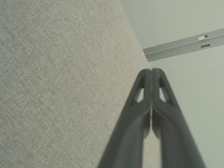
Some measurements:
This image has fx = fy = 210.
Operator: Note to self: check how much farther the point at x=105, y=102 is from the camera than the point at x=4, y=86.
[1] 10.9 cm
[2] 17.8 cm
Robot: 1
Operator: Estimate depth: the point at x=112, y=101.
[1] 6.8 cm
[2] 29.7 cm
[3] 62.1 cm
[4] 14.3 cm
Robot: 2
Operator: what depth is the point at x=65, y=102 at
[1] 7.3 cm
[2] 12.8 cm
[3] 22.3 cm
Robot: 3
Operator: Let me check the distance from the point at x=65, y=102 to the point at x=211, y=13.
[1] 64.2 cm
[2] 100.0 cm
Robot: 1
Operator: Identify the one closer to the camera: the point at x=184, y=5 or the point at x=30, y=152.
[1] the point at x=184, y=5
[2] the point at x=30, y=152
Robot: 2
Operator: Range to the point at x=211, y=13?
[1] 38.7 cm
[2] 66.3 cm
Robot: 2
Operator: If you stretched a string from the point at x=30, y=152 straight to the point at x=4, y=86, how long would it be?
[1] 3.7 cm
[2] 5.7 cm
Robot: 2
